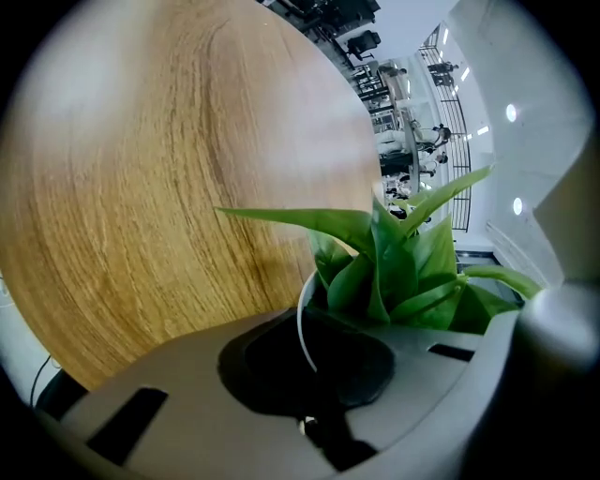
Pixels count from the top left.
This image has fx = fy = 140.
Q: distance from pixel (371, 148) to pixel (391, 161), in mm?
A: About 1009 mm
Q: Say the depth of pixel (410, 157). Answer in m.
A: About 0.999 m
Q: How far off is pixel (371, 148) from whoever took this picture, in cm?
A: About 48.9 cm
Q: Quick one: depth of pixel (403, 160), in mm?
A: About 1086 mm
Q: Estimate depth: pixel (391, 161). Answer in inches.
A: About 46.1 in
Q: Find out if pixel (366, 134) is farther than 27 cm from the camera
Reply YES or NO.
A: YES
